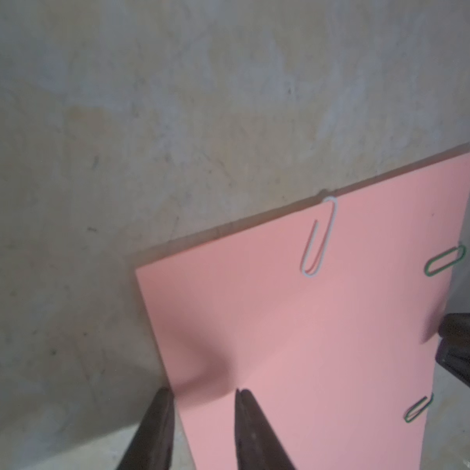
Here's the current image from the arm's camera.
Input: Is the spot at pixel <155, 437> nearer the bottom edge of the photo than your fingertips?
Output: yep
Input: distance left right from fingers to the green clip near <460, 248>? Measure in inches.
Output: right: 5.0 in
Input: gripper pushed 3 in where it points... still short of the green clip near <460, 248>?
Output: nope
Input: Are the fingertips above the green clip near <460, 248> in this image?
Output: nope
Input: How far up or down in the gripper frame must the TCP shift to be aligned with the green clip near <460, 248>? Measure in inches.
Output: up: 1.2 in
